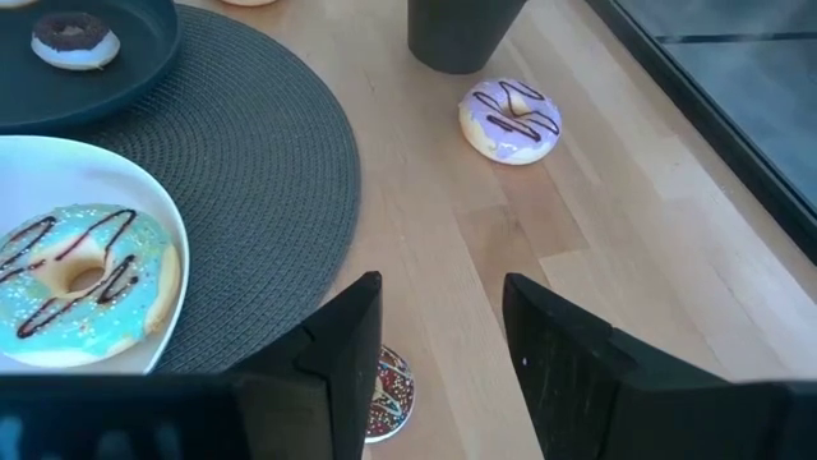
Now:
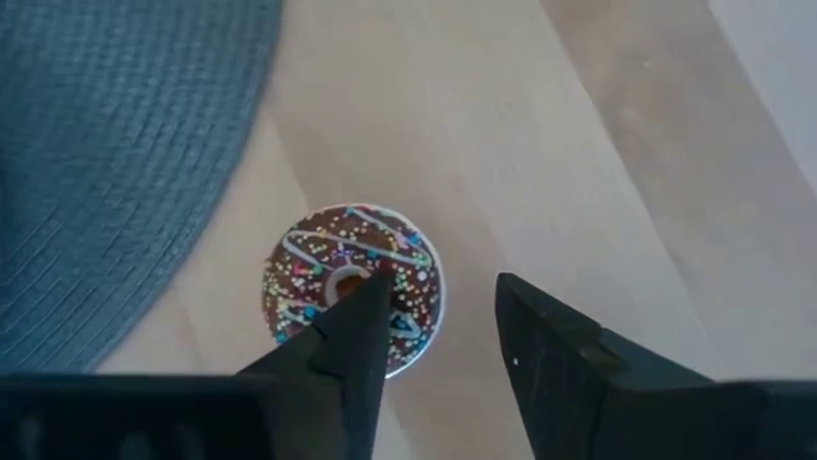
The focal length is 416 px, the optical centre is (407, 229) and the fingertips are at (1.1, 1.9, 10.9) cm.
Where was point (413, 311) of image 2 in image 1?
[400, 401]
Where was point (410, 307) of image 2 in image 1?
[399, 398]
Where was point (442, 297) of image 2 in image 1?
[417, 399]
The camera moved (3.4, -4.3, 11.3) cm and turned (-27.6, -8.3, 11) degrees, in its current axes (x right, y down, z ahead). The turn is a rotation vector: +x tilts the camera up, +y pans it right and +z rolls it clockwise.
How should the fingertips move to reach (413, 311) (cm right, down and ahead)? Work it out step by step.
In image 1: (400, 401)
Lens distortion: small
Without the rotation = (400, 401) rotated by (27.6, 8.3, -11) degrees = (472, 186)
Disparity in y = 186 - 311 = -125 px
Pixels from centre = 186 - 229 = -43 px
Depth = (focal length * move down - pixels from centre * move ahead) / disparity = (416 * (-4.3) - (-43) * 11.3) / (-125) = (-1788.8 - (-485.9)) / (-125) = -1302.9 / (-125) = 10.4 cm
Right of the camera = (x - centre x) * depth / focal length = (413 - 407) * 10.4 / 416 = 0.2 cm
Down from the camera = (y - centre y) * depth / focal length = (311 - 229) * 10.4 / 416 = 2.1 cm
Offset = (right, down, depth) - fingertips = (0.2, 2.1, 10.4) - (1.1, 1.9, 10.9) = (-0.9, 0.2, -0.5) cm
Between the fingers? yes
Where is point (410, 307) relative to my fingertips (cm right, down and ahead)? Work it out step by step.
In image 1: (399, 398)
Lens distortion: small
Without the rotation = (399, 398) rotated by (27.6, 8.3, -11) degrees = (471, 183)
Disparity in y = 183 - 307 = -124 px
Pixels from centre = 183 - 229 = -46 px
Depth = (focal length * move down - pixels from centre * move ahead) / disparity = (416 * (-4.3) - (-46) * 11.3) / (-124) = (-1788.8 - (-519.8)) / (-124) = -1269 / (-124) = 10.2 cm
Right of the camera = (x - centre x) * depth / focal length = (410 - 407) * 10.2 / 416 = 0.1 cm
Down from the camera = (y - centre y) * depth / focal length = (307 - 229) * 10.2 / 416 = 1.9 cm
Offset = (right, down, depth) - fingertips = (0.1, 1.9, 10.2) - (1.1, 1.9, 10.9) = (-1.0, 0.0, -0.7) cm
Between the fingers? yes
